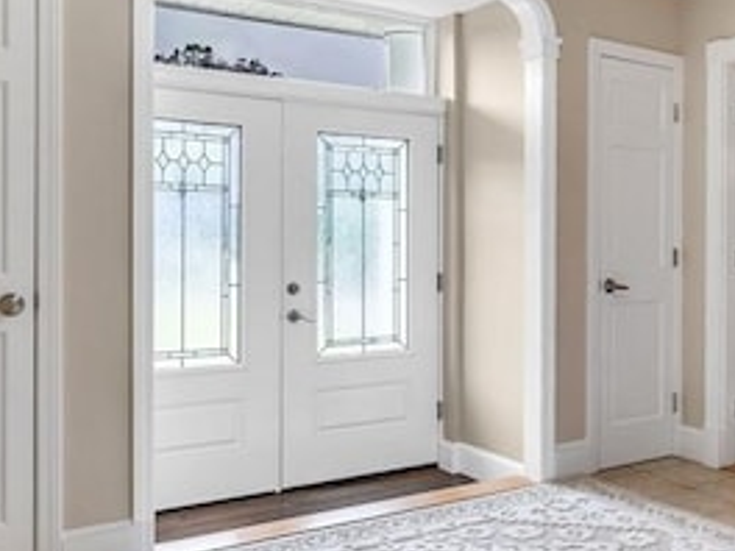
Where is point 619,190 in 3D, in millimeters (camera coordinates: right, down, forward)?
(1250, -424, 4022)

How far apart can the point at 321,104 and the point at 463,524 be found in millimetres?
2080

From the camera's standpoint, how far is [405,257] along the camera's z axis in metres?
4.41

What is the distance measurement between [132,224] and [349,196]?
4.60 ft

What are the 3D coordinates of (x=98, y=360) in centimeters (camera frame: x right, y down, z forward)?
(-85, 28, 307)

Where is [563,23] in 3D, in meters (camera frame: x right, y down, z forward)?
(0.93, -1.20, 3.89)

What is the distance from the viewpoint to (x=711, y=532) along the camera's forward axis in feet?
9.86

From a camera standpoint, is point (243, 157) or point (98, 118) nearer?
point (98, 118)

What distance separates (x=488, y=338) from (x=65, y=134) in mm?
2140

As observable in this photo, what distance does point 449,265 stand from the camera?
446cm

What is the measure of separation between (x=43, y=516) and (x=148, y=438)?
1.23 ft

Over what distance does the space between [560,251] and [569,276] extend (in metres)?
0.13

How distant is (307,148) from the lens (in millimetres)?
4170

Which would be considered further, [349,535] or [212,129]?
[212,129]

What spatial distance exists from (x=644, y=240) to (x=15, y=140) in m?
2.72

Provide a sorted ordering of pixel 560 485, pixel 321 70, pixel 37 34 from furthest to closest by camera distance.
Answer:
pixel 321 70 > pixel 560 485 > pixel 37 34

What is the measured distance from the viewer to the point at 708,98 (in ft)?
13.1

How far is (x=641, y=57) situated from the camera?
4.06 m

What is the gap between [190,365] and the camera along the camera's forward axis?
13.2 ft

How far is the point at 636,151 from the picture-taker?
4.06 metres

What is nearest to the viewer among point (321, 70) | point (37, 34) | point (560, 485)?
point (37, 34)

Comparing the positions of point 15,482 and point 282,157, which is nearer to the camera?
point 15,482

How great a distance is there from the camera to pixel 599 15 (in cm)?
398
